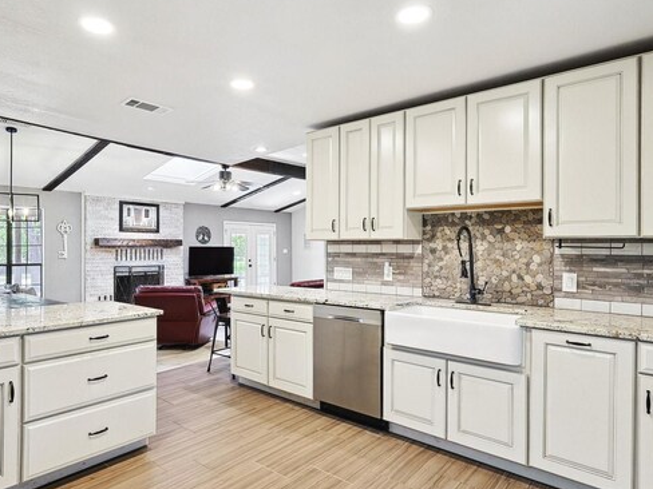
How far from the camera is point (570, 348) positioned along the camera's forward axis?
2.25 metres

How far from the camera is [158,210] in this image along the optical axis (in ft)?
27.9

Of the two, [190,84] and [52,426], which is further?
[190,84]

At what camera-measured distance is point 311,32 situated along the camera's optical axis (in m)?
2.17

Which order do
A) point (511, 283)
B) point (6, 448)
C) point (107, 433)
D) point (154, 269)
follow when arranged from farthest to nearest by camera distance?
point (154, 269)
point (511, 283)
point (107, 433)
point (6, 448)

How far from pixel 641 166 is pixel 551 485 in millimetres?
1781

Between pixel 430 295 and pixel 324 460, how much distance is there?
147cm

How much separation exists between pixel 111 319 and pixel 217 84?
1.65 meters

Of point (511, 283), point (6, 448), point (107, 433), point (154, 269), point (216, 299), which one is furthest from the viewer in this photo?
point (154, 269)

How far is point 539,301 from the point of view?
9.56 ft

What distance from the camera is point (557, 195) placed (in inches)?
102

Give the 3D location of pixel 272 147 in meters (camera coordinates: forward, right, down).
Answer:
(4.50, -0.59, -1.04)

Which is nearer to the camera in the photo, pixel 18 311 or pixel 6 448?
pixel 6 448

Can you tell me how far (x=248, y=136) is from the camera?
13.2 feet

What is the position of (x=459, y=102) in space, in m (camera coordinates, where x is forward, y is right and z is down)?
(2.94, 0.90, -0.97)

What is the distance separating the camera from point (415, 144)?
10.4ft

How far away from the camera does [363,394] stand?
3030 millimetres

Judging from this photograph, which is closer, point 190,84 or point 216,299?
point 190,84

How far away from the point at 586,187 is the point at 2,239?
25.7 ft

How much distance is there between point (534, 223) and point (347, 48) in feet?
5.61

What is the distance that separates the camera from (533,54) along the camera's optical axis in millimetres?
2491

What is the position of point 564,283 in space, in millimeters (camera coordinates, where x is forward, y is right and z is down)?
(2815, 1518, 253)

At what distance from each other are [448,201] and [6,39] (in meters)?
2.78
